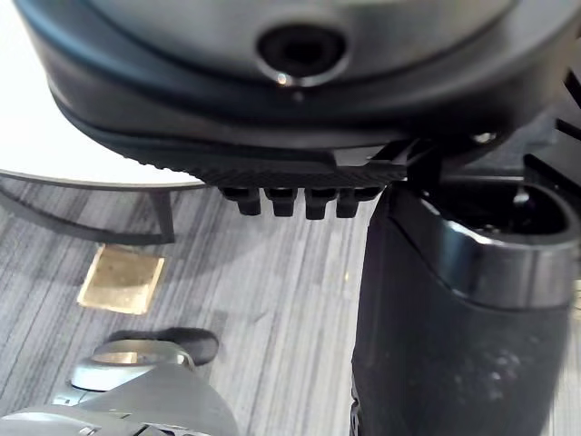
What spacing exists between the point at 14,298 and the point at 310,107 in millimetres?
741

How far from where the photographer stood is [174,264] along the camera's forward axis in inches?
23.93

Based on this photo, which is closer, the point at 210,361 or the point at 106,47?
the point at 106,47

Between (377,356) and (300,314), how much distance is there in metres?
0.645

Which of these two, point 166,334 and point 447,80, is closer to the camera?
point 447,80

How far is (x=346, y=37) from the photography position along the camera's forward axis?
0.039 meters

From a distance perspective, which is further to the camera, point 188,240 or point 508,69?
point 188,240

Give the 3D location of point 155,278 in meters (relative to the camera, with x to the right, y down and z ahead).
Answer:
(-0.317, 0.099, 0.592)

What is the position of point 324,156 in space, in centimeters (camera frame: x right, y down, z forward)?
(0.5, -1.6, 5.8)

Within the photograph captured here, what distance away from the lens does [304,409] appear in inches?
25.60

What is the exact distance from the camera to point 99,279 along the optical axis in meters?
0.565

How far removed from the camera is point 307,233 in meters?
0.726

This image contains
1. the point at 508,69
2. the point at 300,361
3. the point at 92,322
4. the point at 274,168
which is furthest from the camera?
the point at 300,361

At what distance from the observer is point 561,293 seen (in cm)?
4.2

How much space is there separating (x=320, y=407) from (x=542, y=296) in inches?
29.50

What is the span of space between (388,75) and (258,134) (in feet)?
0.079

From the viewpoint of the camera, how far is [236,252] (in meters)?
0.655

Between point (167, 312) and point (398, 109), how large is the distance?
65.3 cm

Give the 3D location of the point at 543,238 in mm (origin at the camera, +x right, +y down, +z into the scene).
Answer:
(37, 1, 42)

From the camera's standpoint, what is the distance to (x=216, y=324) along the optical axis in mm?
614

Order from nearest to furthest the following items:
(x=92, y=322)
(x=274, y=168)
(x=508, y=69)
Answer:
(x=508, y=69) < (x=274, y=168) < (x=92, y=322)

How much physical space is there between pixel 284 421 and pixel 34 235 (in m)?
0.662

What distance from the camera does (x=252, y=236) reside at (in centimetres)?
67.4
